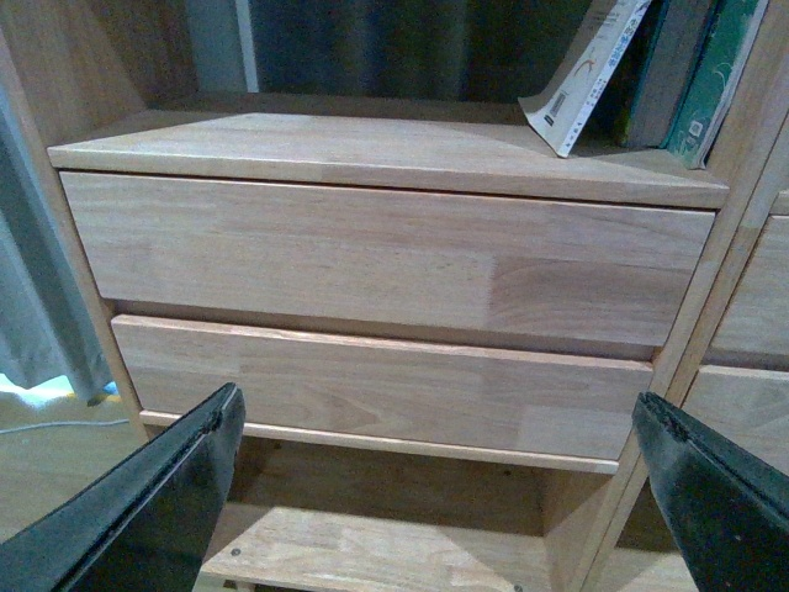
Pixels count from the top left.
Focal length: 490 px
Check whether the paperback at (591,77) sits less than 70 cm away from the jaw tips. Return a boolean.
true
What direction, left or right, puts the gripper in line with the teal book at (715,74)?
right
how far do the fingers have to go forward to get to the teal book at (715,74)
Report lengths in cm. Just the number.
33.7
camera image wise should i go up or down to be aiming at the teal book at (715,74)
up
